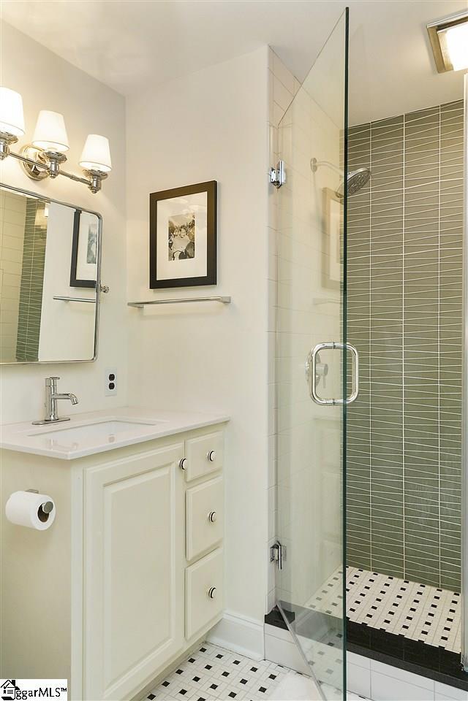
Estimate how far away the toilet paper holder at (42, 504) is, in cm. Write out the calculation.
Opposite edges: (25, 491), (51, 511)
True size ≈ 9.4 cm
Apparent size = √((51 − 25)² + (511 − 491)²) = 33 px
Focal length ≈ 480 px
Depth = focal length × true size / apparent size = 480 × 9.4 / 33 = 136.7 cm
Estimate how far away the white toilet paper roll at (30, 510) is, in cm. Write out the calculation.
Opposite edges: (5, 510), (56, 510)
True size ≈ 14.8 cm
Apparent size = 56 − 5 = 51 px
Depth = focal length × true size / apparent size = 480 × 14.8 / 51 = 139.3 cm
